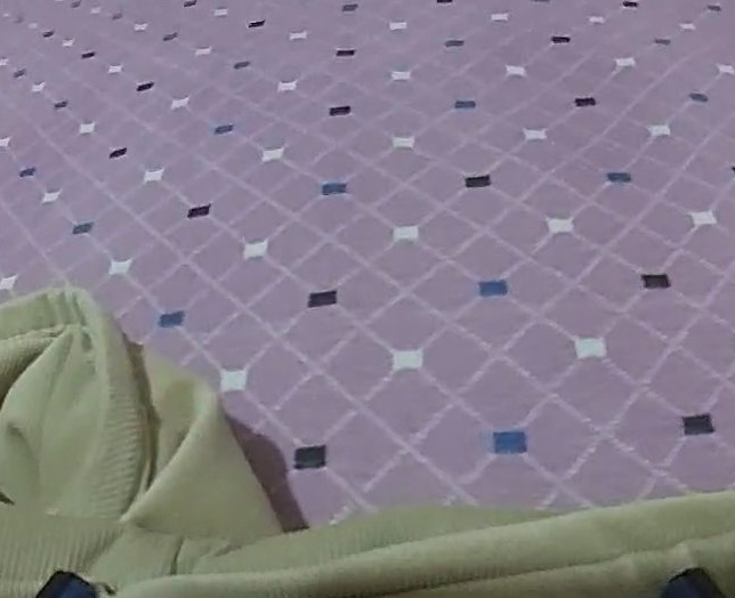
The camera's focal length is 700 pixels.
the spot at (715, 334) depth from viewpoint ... 185 mm.
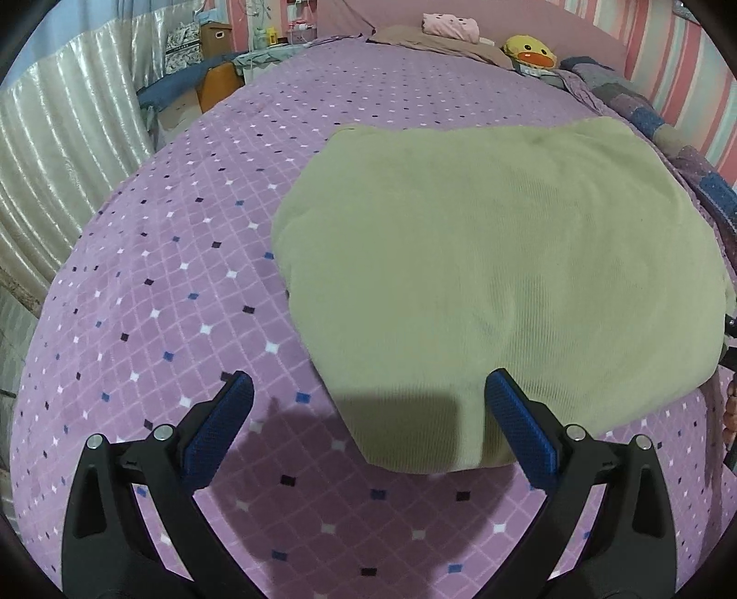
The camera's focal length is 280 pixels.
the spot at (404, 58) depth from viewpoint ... 740 mm.
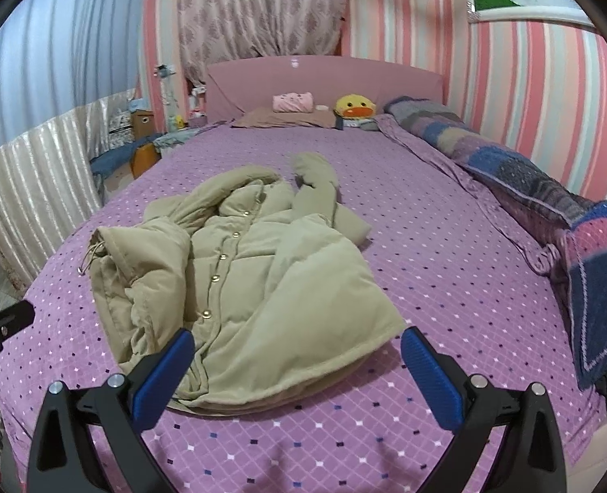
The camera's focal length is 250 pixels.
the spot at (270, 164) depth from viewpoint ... 910 mm.
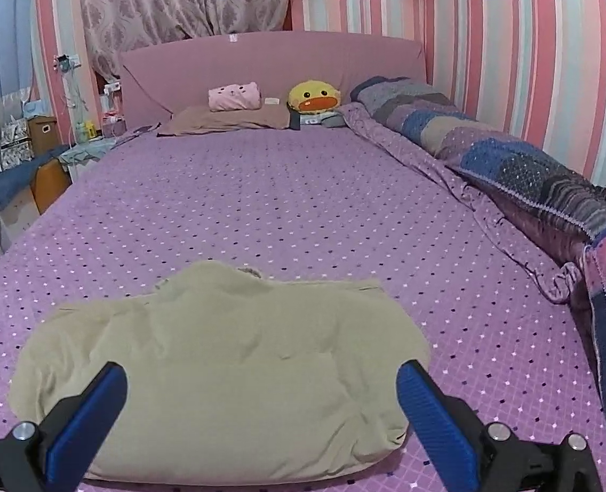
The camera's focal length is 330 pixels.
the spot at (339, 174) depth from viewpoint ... 1065 mm.
